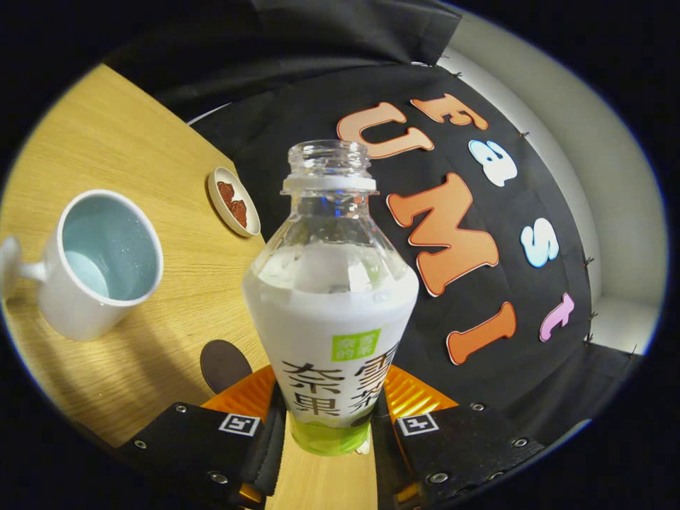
Prompt: As seen in the photo, which lies farther from the camera: point (408, 402) or point (502, 235)?
Response: point (502, 235)

Prompt: How far away from the viewer does point (390, 159) sit? Measure in inches.
Response: approx. 25.9 inches

Prompt: distance from camera to point (175, 319)? Measure in inches.
Response: approx. 8.1 inches

